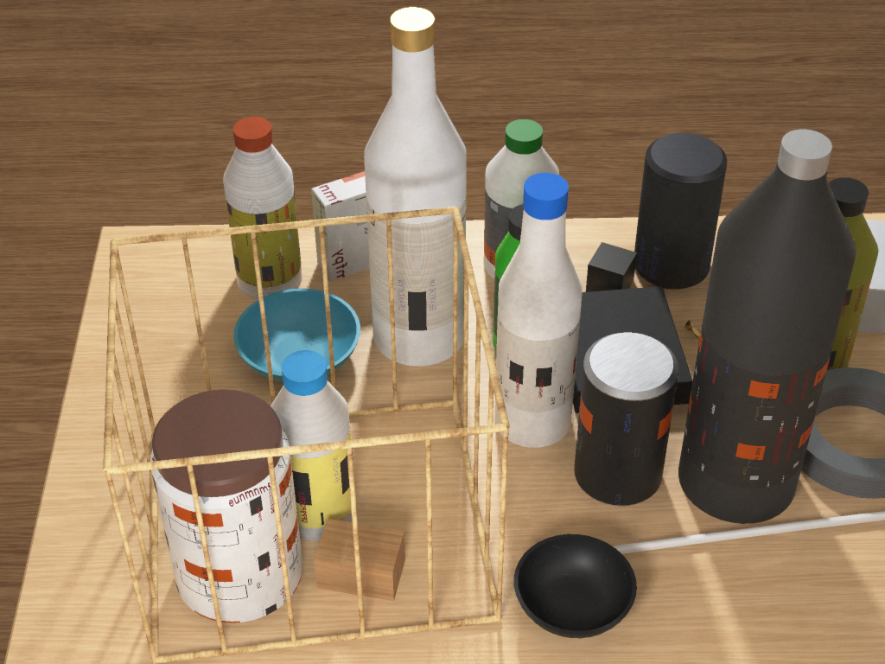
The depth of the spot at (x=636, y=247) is 49in.
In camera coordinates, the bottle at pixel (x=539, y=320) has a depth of 41in.
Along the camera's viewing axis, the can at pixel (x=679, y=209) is 47in out.
